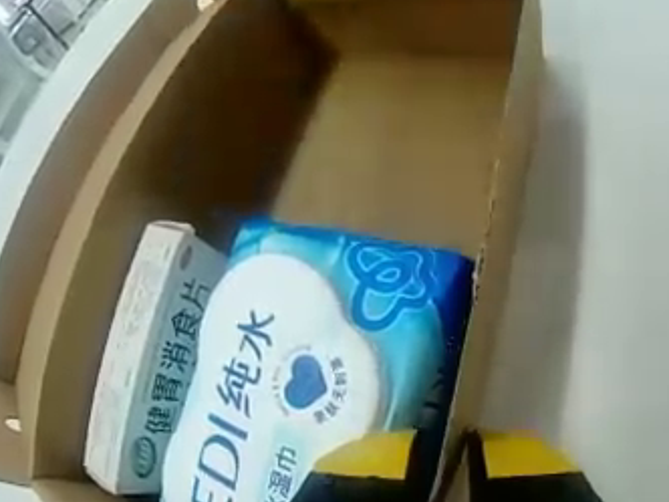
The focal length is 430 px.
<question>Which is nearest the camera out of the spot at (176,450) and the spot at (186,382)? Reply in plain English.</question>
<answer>The spot at (176,450), by the look of it.</answer>
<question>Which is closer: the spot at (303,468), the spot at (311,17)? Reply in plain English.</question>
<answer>That would be the spot at (303,468).</answer>
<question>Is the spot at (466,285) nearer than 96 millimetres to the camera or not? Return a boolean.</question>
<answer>false</answer>
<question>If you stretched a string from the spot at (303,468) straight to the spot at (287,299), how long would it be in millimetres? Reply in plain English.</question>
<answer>53 millimetres</answer>
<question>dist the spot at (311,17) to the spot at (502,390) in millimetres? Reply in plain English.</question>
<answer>Straight line: 232 millimetres.</answer>
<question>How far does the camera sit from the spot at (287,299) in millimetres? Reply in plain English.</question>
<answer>137 millimetres from the camera.</answer>
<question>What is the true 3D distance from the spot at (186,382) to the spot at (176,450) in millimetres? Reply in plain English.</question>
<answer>roughly 43 millimetres</answer>
